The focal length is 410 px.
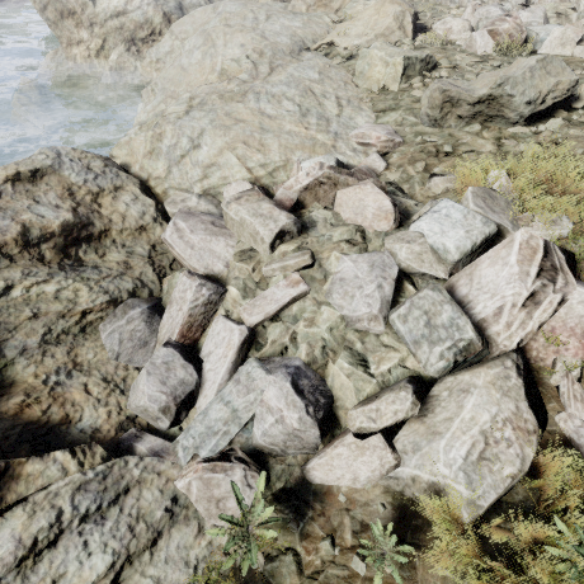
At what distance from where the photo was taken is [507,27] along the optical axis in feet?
17.0

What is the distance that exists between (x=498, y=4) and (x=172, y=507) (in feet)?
27.1

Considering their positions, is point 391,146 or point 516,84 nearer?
point 516,84

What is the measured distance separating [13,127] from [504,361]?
1249 centimetres

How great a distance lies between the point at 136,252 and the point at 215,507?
2.27 meters

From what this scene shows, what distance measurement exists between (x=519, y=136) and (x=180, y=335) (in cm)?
347

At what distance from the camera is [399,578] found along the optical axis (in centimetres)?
172

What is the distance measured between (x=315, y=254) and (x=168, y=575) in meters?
2.03

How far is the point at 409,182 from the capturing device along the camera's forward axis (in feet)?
12.3

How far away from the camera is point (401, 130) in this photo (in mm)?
4225

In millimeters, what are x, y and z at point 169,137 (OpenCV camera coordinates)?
(-1298, -1644, 4097)

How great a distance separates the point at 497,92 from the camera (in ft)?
11.6

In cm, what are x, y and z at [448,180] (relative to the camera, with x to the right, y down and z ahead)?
(132, -96, 345)

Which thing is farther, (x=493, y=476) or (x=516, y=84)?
(x=516, y=84)

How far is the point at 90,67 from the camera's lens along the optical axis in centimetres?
940

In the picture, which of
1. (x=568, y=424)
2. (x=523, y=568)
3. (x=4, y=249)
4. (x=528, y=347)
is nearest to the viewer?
(x=523, y=568)

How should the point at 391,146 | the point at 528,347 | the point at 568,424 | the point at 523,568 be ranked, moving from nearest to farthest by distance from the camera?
1. the point at 523,568
2. the point at 568,424
3. the point at 528,347
4. the point at 391,146

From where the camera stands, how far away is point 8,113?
415 inches

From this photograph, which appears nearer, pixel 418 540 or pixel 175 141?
pixel 418 540

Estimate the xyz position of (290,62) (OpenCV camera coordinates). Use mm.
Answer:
(-34, -3488, 5867)

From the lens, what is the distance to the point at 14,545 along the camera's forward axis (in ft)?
6.29

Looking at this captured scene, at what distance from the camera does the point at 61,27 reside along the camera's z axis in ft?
29.2

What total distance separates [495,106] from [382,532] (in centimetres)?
361
